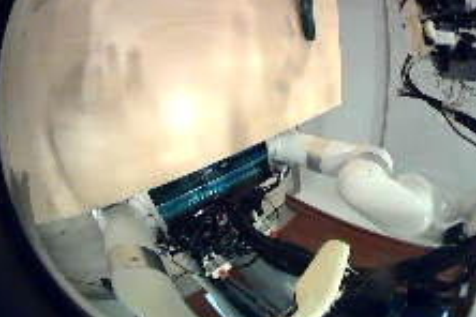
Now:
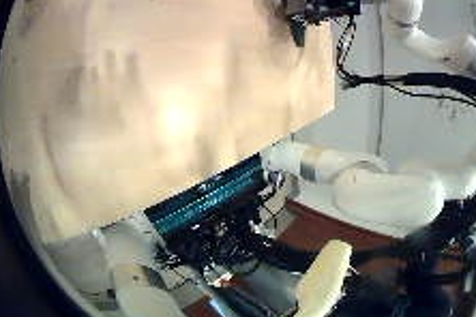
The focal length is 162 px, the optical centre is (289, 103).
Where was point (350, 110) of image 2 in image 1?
[355, 104]
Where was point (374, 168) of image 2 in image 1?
[378, 159]
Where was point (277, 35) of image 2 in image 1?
[287, 30]
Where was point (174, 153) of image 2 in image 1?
[184, 135]
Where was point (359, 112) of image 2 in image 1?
[363, 111]
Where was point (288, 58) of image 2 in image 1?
[297, 53]
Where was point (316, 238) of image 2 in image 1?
[315, 237]
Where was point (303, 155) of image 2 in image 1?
[309, 145]
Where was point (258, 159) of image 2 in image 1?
[263, 148]
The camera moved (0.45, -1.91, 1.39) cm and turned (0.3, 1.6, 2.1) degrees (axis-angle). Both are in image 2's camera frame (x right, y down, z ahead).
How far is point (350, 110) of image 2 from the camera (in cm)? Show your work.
Match in image 1: (355, 104)
Lens distortion: small
With the camera's turn undone = (355, 104) rotated by (-0.3, -1.6, -2.1) degrees = (350, 103)
Parallax in y = 103 - 110 = -7 px, too small to triangulate
Estimated depth ≈ 114.2 cm
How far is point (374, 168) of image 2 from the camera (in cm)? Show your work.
Match in image 1: (378, 159)
Lens distortion: too large to triangulate
Estimated depth ≈ 31.6 cm
